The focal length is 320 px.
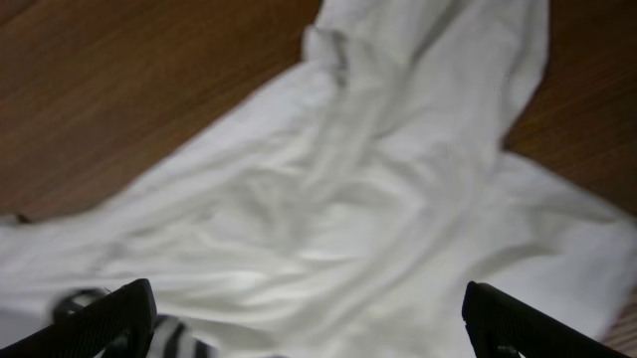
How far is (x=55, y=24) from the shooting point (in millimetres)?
360

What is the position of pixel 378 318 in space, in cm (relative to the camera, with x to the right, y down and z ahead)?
(4.5, 10.1, 23.0)

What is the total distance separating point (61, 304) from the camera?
0.972ft

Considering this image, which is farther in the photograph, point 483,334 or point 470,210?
point 470,210

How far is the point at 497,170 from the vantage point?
228 millimetres

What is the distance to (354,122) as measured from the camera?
0.849 ft

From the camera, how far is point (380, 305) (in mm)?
231

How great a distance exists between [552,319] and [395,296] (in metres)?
0.169

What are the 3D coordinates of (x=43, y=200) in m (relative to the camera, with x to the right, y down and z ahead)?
(-0.275, 0.023, 0.323)

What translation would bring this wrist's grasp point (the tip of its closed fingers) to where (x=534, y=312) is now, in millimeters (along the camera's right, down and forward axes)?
(50, -4, -23)

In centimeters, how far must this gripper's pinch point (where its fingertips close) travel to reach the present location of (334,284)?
15.4

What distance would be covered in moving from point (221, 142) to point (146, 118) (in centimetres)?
8.6

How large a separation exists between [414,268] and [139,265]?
0.763 feet

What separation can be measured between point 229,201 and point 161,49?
6.86 inches

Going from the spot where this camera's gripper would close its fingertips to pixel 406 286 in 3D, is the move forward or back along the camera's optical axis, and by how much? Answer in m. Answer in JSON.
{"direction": "forward", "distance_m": 0.134}

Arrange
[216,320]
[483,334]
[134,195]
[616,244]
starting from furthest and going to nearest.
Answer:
[134,195]
[216,320]
[616,244]
[483,334]

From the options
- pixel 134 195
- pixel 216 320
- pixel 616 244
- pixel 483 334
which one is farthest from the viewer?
pixel 134 195

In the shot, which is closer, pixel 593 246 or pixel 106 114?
pixel 593 246

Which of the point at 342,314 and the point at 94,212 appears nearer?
the point at 342,314

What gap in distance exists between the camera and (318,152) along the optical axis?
26.2 centimetres

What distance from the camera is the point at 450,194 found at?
0.233 meters

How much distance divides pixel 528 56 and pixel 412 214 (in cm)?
14.5

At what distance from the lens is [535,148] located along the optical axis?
0.224 meters

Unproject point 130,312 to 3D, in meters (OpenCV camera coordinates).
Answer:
(-0.047, 0.035, 0.082)

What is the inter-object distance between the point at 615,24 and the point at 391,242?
8.64 inches

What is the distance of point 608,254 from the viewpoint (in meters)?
0.204

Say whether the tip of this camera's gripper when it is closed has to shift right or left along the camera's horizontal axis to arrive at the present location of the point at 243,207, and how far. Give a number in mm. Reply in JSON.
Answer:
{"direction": "left", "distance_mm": 60}
